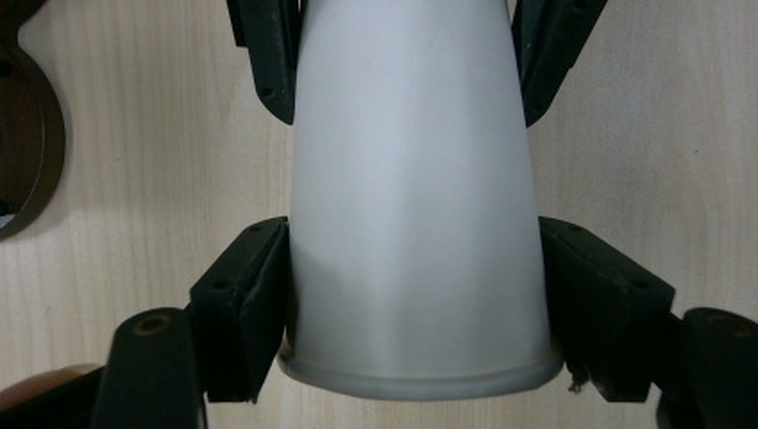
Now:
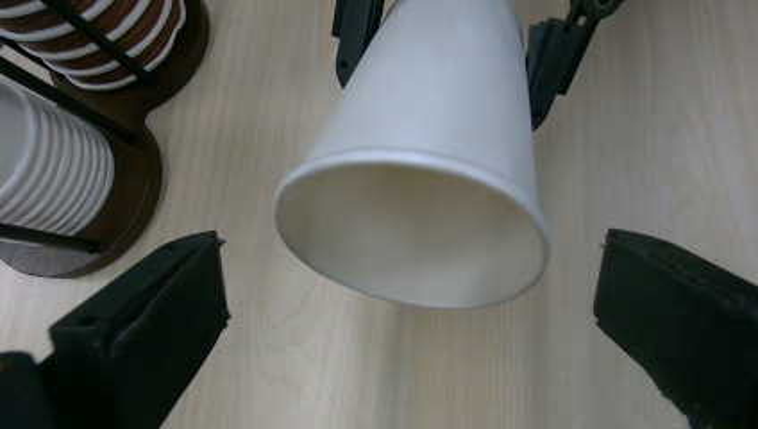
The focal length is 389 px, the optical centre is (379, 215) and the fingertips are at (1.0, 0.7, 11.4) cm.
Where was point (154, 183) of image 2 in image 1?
[51, 122]
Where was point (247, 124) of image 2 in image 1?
[150, 34]
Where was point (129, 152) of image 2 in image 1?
[6, 87]
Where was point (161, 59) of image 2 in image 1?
out of view
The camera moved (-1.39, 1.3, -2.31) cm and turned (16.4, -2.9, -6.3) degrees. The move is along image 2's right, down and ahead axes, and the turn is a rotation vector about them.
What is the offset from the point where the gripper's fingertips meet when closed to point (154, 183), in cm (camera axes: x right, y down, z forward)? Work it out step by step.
Match in image 1: (51, 122)
Lens distortion: small
Corrected for the turn = (51, 122) rotated by (-16.4, 2.9, 6.3) degrees = (100, 205)
Disparity in x = 100 - 154 = -54 px
Pixels from centre = 100 - 379 = -279 px
Depth = (focal length * move right - pixels from centre * move ahead) / disparity = (389 * (-1.39) - (-279) * (-2.31)) / (-54) = (-540.71 - 644.49) / (-54) = -1185.2 / (-54) = 21.9 cm
Right of the camera = (x - centre x) * depth / focal length = (154 - 379) * 21.9 / 389 = -12.7 cm
Down from the camera = (y - centre y) * depth / focal length = (183 - 215) * 21.9 / 389 = -1.8 cm
Offset = (right, down, depth) - fingertips = (-12.7, -1.8, 21.9) - (1.0, 0.7, 11.4) = (-13.7, -2.5, 10.5) cm
Between the fingers? no
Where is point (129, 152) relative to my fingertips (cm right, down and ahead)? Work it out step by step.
Match in image 1: (6, 87)
Lens distortion: small
Corrected for the turn = (6, 87) rotated by (-16.4, 2.9, 6.3) degrees = (71, 171)
Disparity in x = 71 - 129 = -58 px
Pixels from centre = 71 - 379 = -308 px
Depth = (focal length * move right - pixels from centre * move ahead) / disparity = (389 * (-1.39) - (-308) * (-2.31)) / (-58) = (-540.71 - 711.48) / (-58) = -1252.19 / (-58) = 21.6 cm
Right of the camera = (x - centre x) * depth / focal length = (129 - 379) * 21.6 / 389 = -13.9 cm
Down from the camera = (y - centre y) * depth / focal length = (152 - 215) * 21.6 / 389 = -3.5 cm
Offset = (right, down, depth) - fingertips = (-13.9, -3.5, 21.6) - (1.0, 0.7, 11.4) = (-14.9, -4.2, 10.2) cm
Between the fingers? no
